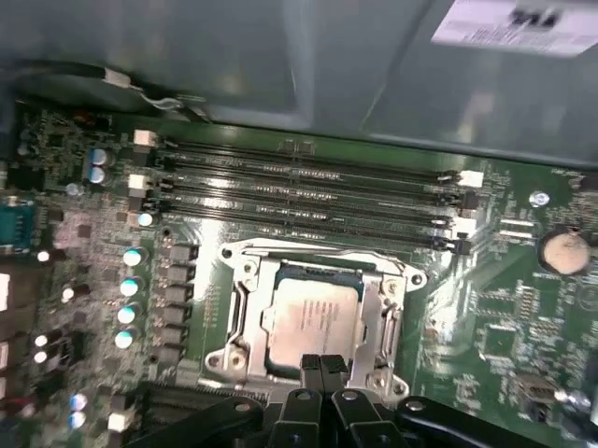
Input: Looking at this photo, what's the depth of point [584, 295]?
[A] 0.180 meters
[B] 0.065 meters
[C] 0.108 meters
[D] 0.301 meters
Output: A
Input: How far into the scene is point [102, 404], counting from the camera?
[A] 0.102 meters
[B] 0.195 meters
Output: B
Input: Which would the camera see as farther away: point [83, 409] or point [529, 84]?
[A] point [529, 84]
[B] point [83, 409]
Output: B
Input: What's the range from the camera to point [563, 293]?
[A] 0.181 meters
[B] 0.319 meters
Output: A
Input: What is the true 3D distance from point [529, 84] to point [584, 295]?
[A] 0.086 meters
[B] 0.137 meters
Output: B
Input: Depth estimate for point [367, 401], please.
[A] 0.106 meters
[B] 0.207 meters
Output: A
